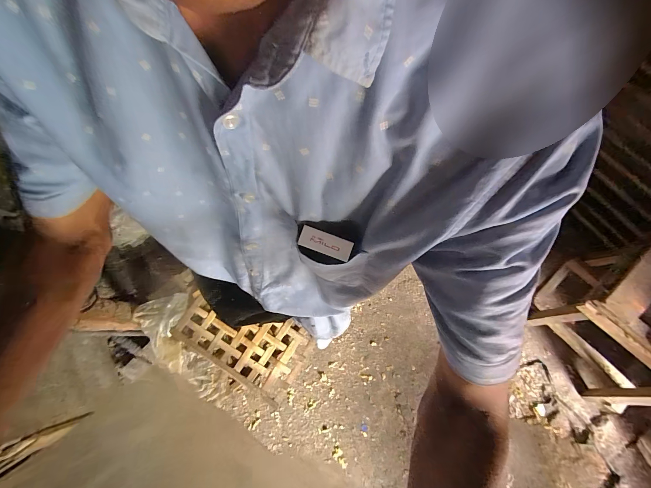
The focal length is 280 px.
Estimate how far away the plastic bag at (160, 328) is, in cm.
115.6
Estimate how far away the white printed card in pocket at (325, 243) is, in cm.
27.3
